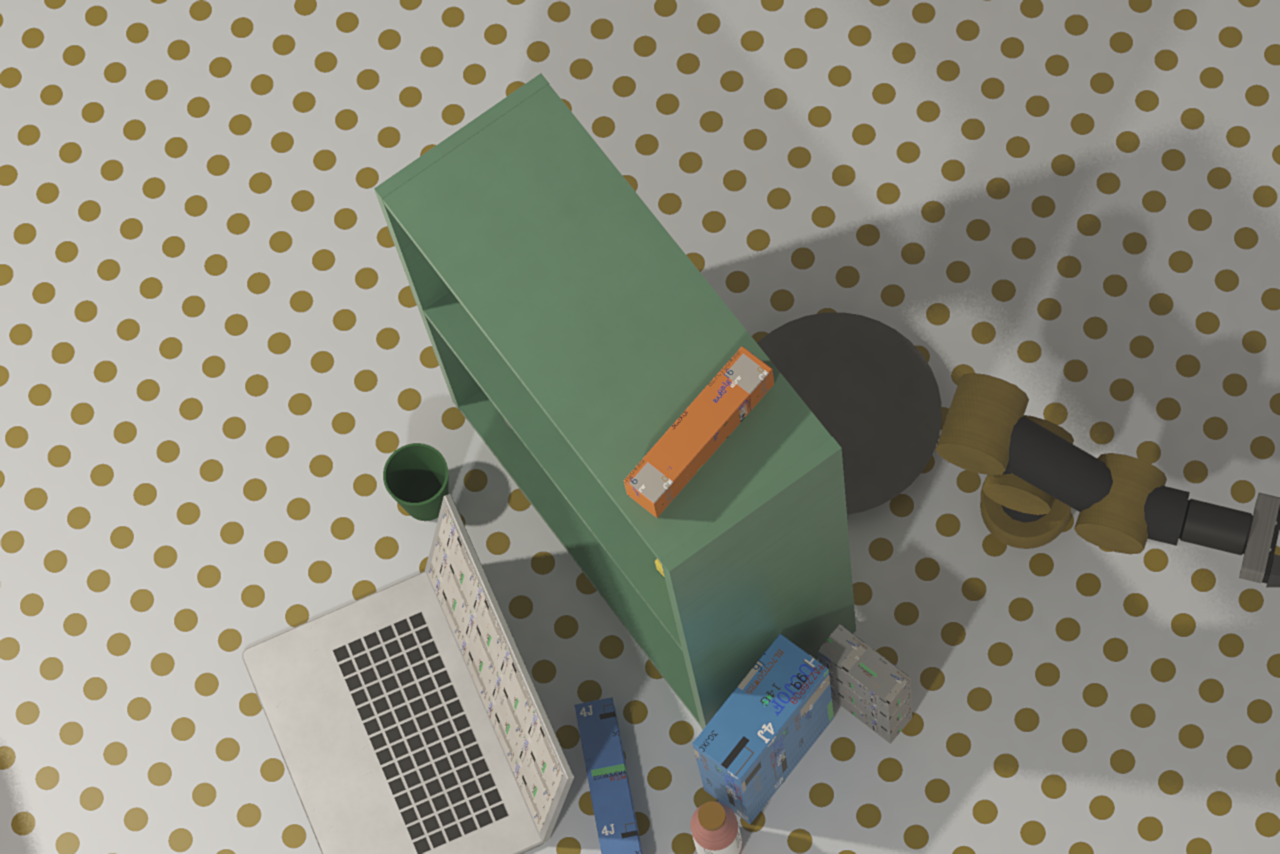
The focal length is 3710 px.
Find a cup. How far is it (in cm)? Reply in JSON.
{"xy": [417, 480], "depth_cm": 432.4}
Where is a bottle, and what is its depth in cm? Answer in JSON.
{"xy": [716, 829], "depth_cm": 402.4}
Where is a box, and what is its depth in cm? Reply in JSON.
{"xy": [764, 728], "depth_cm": 398.5}
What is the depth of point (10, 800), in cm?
424.1
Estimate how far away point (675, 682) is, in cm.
421.2
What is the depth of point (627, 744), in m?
4.207
